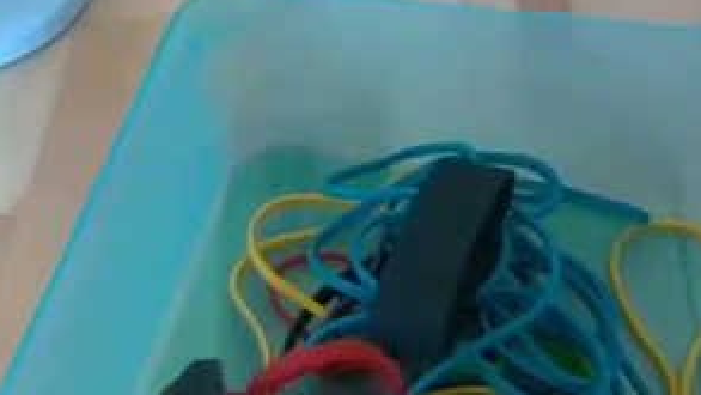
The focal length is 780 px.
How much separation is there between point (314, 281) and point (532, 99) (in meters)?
0.09

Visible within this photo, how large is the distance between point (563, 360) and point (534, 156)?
73 millimetres

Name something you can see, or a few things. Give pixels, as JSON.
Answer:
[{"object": "red rubber band", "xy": [324, 355]}]

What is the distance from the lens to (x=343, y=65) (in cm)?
25.0

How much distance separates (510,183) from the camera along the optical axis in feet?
0.69

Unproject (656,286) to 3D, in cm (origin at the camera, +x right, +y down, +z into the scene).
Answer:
(8.7, 2.7, 24.6)

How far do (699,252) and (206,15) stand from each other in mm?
161

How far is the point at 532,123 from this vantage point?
254 millimetres

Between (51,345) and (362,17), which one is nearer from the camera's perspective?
(51,345)

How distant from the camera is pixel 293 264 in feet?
0.82

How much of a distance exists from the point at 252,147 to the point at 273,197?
2.2 centimetres

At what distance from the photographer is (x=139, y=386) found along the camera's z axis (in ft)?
0.76

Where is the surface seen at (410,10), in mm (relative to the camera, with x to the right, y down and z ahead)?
(15, -52, 228)

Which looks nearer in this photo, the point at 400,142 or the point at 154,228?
the point at 154,228

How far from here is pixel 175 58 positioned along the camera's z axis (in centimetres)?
22.1

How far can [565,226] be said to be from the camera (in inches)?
10.05

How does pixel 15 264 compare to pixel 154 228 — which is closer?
pixel 154 228

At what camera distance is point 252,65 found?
247mm
